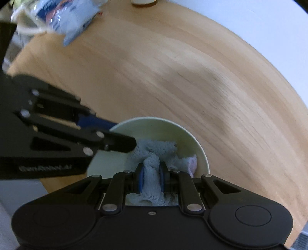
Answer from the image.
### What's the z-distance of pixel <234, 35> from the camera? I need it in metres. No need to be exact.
0.26m

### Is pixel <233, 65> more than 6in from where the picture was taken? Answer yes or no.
yes

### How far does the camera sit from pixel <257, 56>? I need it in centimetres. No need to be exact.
25cm

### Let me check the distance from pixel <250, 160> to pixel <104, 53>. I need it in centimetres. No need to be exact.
35cm

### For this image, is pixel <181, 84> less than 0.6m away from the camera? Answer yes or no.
yes

